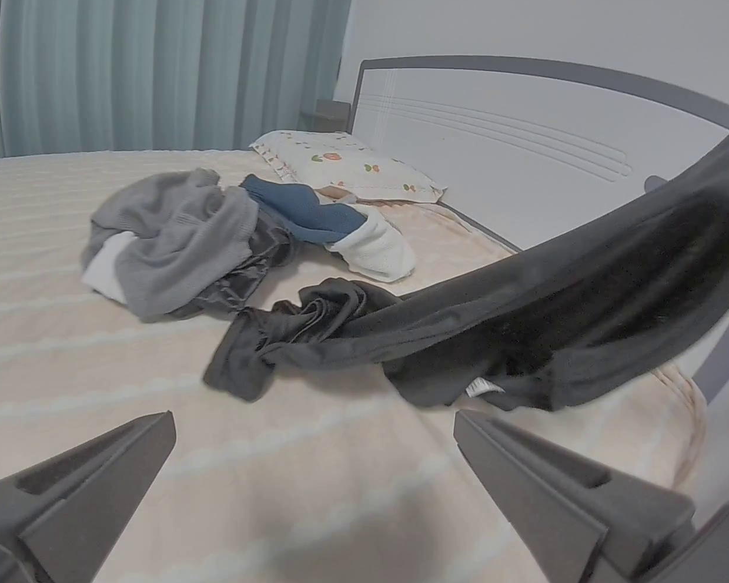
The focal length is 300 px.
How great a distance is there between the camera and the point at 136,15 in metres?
0.754

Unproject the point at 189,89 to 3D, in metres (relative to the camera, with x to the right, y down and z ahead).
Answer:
(-0.778, -0.933, 1.074)

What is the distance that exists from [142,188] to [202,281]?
0.179m

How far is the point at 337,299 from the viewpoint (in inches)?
11.63

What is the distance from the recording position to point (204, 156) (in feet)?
3.024

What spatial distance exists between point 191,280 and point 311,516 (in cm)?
24.7

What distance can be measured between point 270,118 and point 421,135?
92.3cm

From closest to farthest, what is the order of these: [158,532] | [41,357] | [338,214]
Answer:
[158,532], [41,357], [338,214]

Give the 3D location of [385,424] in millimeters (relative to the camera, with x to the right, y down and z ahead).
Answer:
(21, 117, 262)

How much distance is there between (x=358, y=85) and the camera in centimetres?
116.4

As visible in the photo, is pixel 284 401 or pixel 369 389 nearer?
pixel 284 401

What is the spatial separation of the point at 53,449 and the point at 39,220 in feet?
1.618

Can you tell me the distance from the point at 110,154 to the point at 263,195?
89.4 centimetres

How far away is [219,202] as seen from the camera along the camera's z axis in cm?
33.4

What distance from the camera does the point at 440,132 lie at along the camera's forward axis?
0.835m

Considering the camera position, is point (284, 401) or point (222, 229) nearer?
point (284, 401)

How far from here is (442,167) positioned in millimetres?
849

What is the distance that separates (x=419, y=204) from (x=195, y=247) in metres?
0.691

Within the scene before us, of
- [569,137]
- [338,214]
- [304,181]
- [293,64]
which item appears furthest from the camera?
[293,64]

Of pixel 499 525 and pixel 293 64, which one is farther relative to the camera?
pixel 293 64

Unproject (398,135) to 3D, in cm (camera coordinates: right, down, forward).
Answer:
(13.3, -54.0, 99.4)

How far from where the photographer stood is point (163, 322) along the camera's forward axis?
28.5 centimetres

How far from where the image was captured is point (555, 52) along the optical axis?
51.0cm
